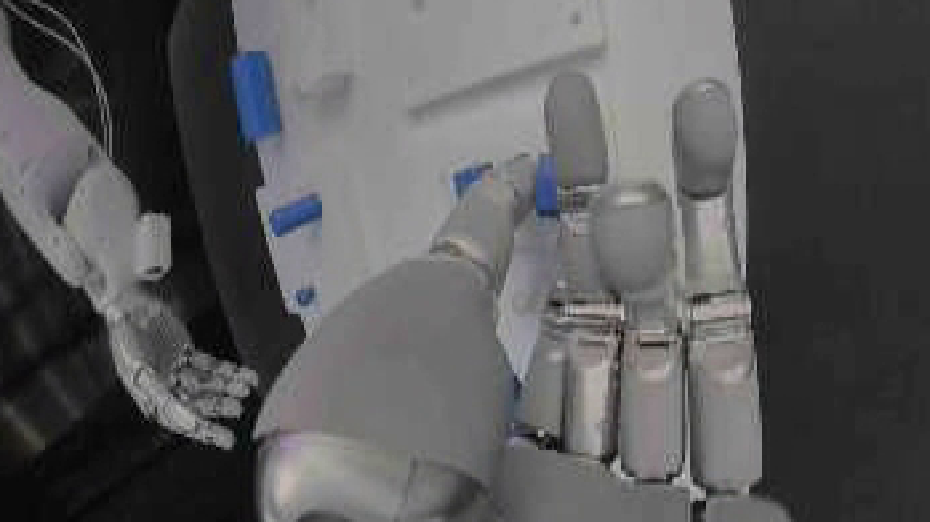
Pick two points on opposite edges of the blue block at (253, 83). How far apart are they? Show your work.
True size ≈ 6.1 cm
Opposite edges: (248, 51), (263, 137)
Size in pixels = √((263 − 248)² + (137 − 51)²) = 87 px
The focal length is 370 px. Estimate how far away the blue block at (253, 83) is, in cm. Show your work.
Distance from the camera = focal length × true size ÷ size in pixels = 370 × 6.1 ÷ 87 = 25.9 cm
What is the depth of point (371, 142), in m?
0.224
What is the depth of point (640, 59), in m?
0.134
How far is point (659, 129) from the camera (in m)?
0.138
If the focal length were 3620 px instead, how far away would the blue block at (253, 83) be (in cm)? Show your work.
Distance from the camera = focal length × true size ÷ size in pixels = 3620 × 6.1 ÷ 87 = 253.8 cm
